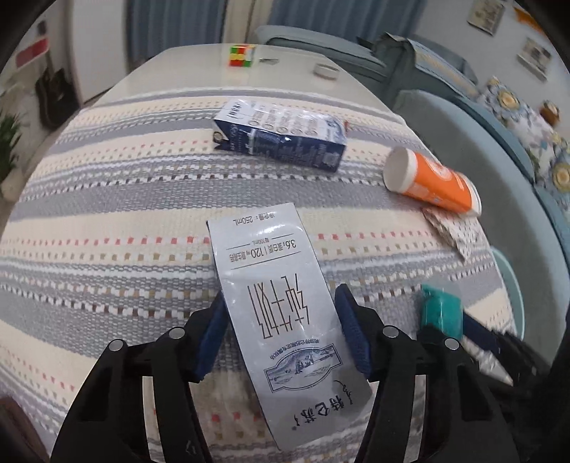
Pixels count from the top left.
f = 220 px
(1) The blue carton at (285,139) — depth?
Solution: Roughly 18.6 cm from the viewpoint.
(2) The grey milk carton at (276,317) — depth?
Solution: Roughly 10.1 cm from the viewpoint.
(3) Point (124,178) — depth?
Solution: Roughly 17.0 cm from the viewpoint.
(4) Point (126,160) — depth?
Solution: Roughly 18.1 cm from the viewpoint.
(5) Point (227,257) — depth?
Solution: Roughly 11.1 cm from the viewpoint.
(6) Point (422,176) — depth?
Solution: Roughly 18.1 cm from the viewpoint.
